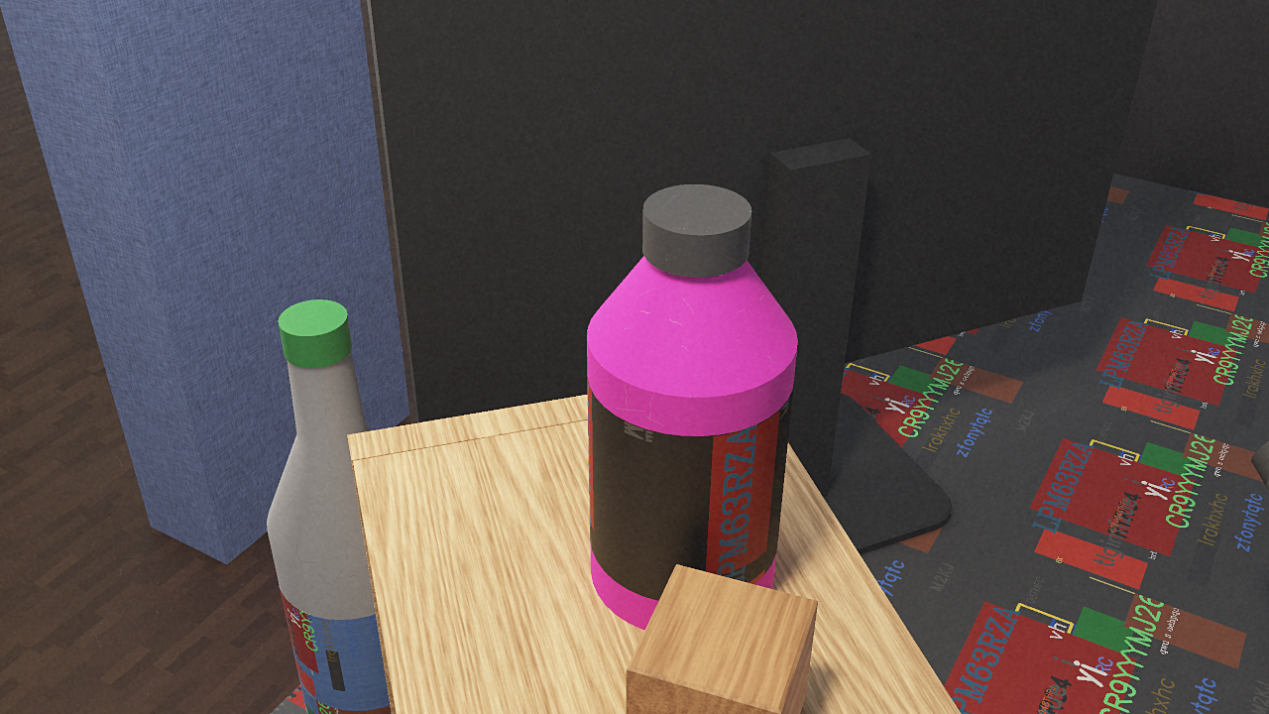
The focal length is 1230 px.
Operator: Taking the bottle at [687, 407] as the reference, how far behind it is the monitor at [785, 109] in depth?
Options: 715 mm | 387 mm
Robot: 387 mm
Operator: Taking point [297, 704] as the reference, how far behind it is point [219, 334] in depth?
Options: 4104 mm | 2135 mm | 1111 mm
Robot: 1111 mm
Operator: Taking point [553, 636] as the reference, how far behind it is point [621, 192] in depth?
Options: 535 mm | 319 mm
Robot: 319 mm
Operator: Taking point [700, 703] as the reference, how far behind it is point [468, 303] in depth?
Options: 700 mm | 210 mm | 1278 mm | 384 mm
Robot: 384 mm
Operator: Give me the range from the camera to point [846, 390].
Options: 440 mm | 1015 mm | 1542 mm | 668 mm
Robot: 1015 mm
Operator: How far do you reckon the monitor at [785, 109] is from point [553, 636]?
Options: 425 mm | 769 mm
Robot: 425 mm
